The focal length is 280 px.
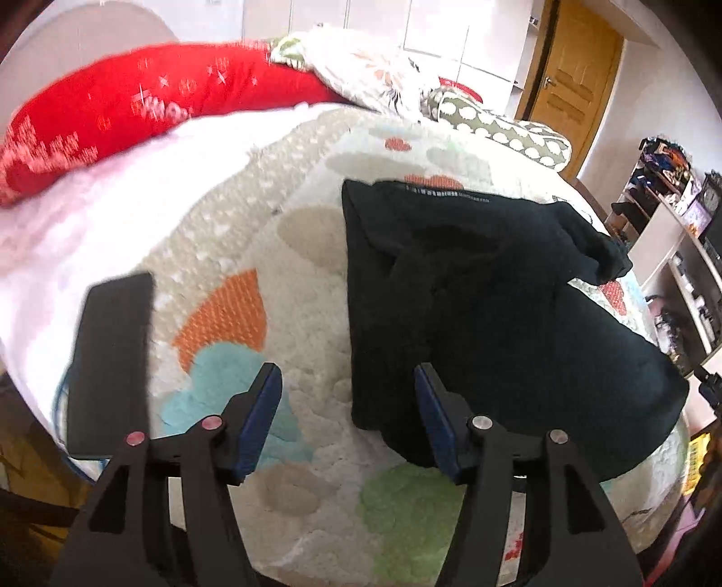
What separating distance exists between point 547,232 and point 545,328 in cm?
16.3

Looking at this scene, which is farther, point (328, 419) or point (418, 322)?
point (418, 322)

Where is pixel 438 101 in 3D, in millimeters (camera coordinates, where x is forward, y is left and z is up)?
(553, -232, 490)

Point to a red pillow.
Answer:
(136, 104)

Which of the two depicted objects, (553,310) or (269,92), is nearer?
(553,310)

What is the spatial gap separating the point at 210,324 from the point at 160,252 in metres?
0.12

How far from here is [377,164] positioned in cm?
38.1

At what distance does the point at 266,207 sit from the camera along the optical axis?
284 millimetres

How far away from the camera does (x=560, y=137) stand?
1.633 ft

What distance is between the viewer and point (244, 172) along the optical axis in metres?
0.33

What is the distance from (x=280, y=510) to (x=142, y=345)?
0.479 ft

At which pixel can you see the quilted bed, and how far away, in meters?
[289, 253], 0.243 meters

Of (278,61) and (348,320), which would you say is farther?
(278,61)

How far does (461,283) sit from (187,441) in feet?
0.71

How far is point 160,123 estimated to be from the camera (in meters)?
0.41

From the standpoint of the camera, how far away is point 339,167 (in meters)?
0.36

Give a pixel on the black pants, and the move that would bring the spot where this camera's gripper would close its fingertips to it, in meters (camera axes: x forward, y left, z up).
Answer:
[497, 289], offset (0.088, -0.131, 0.040)

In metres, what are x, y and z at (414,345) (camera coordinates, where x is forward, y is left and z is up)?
(0.179, -0.045, -0.033)

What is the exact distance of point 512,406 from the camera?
0.16 meters

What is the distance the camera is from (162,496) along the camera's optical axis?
5.0 cm
